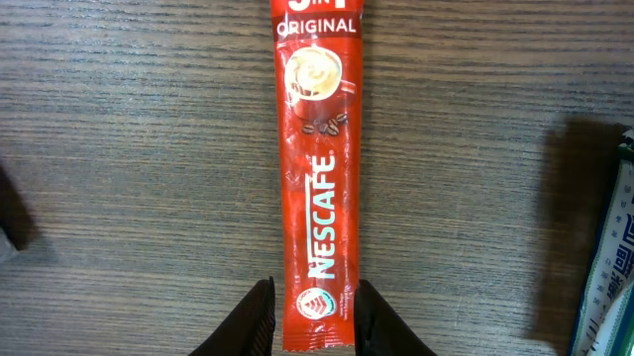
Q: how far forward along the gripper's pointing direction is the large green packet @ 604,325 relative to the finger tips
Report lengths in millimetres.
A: Still 8 millimetres.
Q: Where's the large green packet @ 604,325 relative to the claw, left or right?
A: Right, no doubt.
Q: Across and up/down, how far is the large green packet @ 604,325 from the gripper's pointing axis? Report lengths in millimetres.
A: Move the gripper 101 millimetres to the right and 22 millimetres down.
